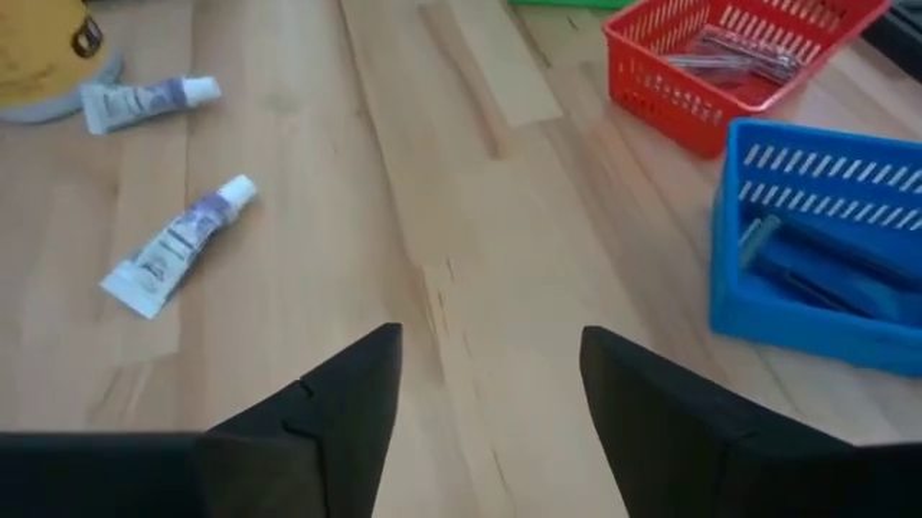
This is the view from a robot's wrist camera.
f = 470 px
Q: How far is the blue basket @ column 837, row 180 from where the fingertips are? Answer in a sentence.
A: The Euclidean distance from the gripper fingertips to the blue basket @ column 837, row 180 is 25.4 centimeters.
